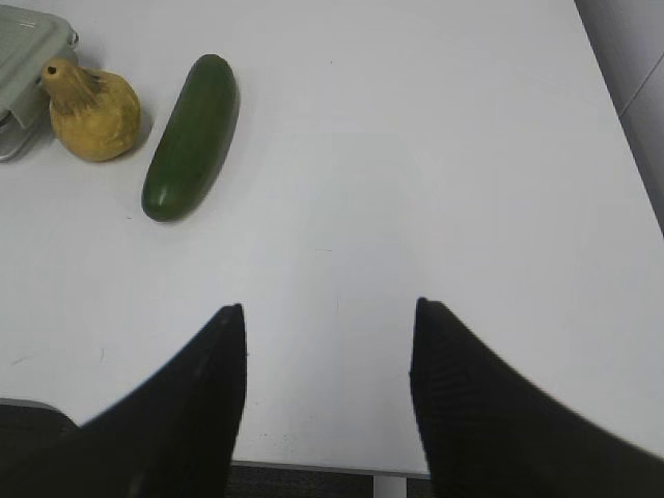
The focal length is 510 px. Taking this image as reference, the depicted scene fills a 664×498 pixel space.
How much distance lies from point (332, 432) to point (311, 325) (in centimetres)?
7.3

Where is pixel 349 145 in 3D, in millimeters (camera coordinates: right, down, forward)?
(13, -77, 462)

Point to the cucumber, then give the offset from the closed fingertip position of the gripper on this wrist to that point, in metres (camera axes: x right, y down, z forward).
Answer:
[190, 135], offset (-0.113, -0.101, 0.285)

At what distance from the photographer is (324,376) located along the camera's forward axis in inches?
13.48

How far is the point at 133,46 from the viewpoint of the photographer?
517 mm

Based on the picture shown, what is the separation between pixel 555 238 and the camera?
419 millimetres

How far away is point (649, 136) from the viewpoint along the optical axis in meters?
0.55

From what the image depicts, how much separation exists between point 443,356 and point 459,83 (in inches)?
18.59

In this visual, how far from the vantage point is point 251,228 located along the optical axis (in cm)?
40.5

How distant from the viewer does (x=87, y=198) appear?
0.41 m

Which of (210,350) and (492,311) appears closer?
(210,350)

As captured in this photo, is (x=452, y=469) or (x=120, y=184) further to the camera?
(x=120, y=184)

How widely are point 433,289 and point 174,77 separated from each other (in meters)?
0.32

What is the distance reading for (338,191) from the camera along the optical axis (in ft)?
1.42

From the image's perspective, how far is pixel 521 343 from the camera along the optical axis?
365mm

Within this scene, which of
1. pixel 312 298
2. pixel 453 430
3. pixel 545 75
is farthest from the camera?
pixel 545 75

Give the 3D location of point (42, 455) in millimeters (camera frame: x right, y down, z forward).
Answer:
(-37, 28, 64)

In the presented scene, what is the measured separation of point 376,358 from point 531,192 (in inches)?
8.25
